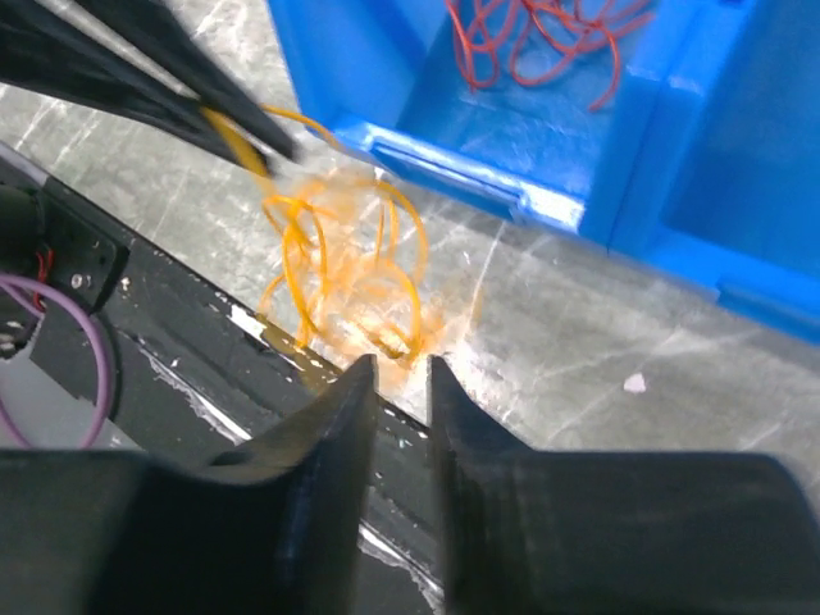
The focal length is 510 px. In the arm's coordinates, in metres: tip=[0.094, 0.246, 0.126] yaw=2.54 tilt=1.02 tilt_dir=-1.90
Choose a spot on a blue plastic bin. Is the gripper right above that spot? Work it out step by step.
Blue plastic bin: pixel (693, 131)
Where the gripper would land: (503, 361)
Error right in the image ≈ 0.081 m
Error up in the image ≈ 0.065 m
Image right, in the arm's axes = (cos(yaw), sin(yaw)) = (cos(2.54), sin(2.54)) = (-0.824, 0.566)
Image up, in the arm's axes = (-sin(yaw), cos(yaw)) = (-0.566, -0.824)
Move = error right × image right + error up × image up = 0.081 × (-0.824, 0.566) + 0.065 × (-0.566, -0.824) = (-0.104, -0.008) m
New position = tip + move = (0.094, 0.246) + (-0.104, -0.008) = (-0.010, 0.238) m
Distance to move = √((-0.104)² + (-0.008)²) = 0.104 m
Lined up (within 0.02 m)? 0.104 ≥ 0.02, so no
